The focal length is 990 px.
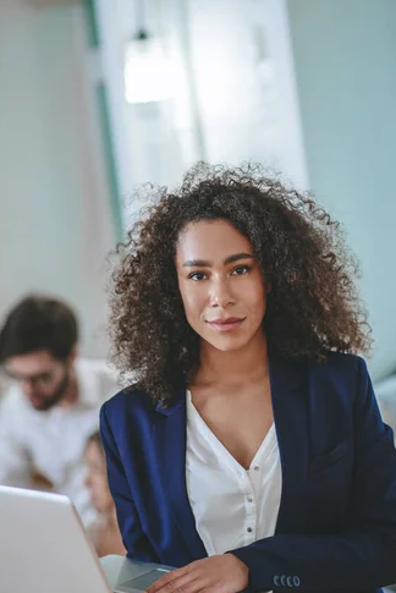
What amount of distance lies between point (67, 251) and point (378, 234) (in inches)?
80.2

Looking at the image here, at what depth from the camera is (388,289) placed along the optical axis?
3.18m

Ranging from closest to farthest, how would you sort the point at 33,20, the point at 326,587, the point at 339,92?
the point at 326,587
the point at 339,92
the point at 33,20

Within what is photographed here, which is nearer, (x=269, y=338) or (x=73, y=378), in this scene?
(x=269, y=338)

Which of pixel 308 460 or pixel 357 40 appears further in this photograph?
pixel 357 40

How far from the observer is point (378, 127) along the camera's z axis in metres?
3.19

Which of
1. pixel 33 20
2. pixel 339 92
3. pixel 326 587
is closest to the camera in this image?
pixel 326 587

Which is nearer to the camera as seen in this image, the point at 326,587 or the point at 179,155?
the point at 326,587

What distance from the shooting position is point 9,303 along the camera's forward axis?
184 inches

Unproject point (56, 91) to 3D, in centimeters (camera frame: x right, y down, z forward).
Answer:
(-67, -98, 474)

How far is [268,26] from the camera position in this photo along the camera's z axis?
2906mm

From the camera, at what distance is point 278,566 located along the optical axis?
1.37 metres

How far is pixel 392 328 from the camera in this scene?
319cm

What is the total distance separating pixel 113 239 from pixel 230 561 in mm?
3448

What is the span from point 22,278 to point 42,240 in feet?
0.67

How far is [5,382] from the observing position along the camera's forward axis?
4633 millimetres

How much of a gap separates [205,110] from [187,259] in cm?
191

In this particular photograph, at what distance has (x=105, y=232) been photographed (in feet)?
15.5

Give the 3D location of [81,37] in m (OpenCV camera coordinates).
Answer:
(-0.55, -1.22, 4.69)

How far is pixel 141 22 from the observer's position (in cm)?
325

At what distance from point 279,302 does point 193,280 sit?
15cm

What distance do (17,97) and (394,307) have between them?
2285 mm

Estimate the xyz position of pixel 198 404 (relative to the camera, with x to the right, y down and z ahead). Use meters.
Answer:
(0.00, 0.17, 1.53)
